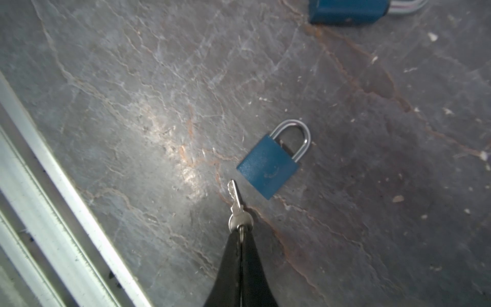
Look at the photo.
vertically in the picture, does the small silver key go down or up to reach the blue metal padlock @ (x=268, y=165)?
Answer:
up
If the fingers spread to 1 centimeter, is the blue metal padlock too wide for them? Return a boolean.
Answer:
true
